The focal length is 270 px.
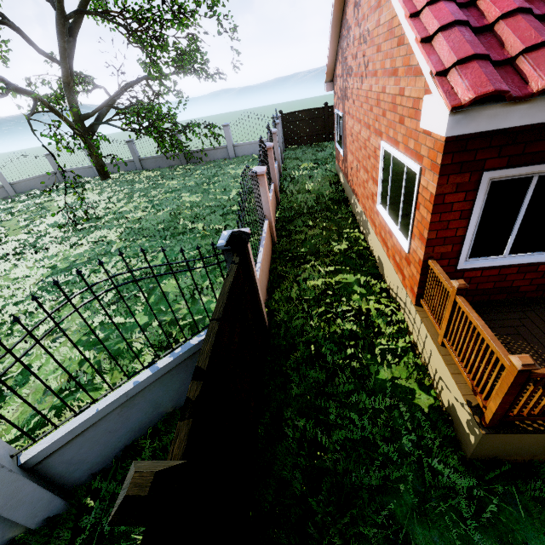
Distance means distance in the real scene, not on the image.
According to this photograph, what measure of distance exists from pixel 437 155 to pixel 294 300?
11.8ft

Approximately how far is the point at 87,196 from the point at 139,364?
1581cm

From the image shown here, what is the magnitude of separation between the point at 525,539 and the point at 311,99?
2861 inches

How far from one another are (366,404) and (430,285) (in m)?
1.98

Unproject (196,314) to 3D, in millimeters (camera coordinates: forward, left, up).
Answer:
(6395, 1788, -989)

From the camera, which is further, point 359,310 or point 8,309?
point 8,309

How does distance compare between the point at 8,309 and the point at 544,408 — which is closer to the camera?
the point at 544,408

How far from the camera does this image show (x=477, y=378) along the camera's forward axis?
305 cm

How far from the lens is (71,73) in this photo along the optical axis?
17.2 meters

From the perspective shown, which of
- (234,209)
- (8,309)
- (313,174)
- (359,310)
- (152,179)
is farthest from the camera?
(152,179)

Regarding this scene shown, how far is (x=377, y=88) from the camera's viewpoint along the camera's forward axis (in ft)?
17.6

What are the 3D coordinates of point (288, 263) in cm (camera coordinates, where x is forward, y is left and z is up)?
(723, -42, 24)

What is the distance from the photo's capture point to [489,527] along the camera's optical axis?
2818mm

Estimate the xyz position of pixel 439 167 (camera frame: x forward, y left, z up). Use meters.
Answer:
(3.26, -2.00, 1.26)

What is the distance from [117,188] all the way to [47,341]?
1384 cm

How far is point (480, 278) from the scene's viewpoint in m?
4.12

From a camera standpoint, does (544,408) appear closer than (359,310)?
Yes

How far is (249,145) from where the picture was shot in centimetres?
1927

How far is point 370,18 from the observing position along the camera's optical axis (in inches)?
211

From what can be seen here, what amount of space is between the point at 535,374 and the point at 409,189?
9.64 ft

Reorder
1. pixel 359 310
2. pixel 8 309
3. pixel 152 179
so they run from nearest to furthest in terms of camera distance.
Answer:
pixel 359 310
pixel 8 309
pixel 152 179

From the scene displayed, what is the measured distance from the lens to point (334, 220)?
30.0 feet

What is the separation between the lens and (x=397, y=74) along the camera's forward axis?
4289 mm
